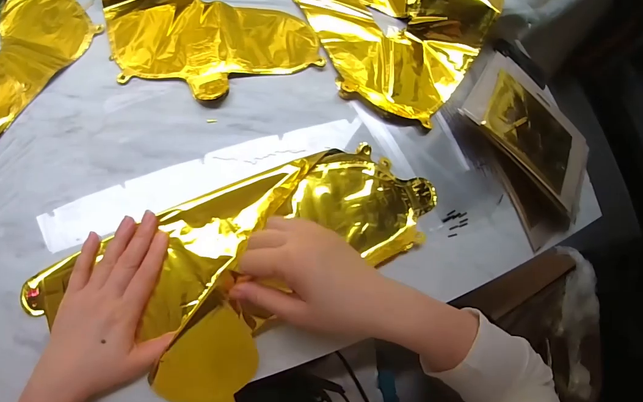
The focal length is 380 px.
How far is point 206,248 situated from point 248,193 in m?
0.07

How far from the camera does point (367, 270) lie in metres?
0.30

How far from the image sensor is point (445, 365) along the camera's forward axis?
295mm

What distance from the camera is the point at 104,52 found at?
385mm

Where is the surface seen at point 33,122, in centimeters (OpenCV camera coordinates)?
(-32.3, -11.0, 33.9)

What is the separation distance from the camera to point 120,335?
274 millimetres

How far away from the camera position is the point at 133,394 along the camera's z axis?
0.28m

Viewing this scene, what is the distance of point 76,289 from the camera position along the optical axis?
284 mm

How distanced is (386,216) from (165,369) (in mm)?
272

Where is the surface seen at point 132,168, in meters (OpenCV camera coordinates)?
(-0.193, -0.039, 0.355)

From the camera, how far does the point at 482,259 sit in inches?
16.80

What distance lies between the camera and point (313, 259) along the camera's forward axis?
27.6cm

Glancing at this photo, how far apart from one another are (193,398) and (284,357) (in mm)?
96

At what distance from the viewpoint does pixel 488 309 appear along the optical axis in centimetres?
76.6

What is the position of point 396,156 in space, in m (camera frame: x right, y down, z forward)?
(0.088, -0.053, 0.431)
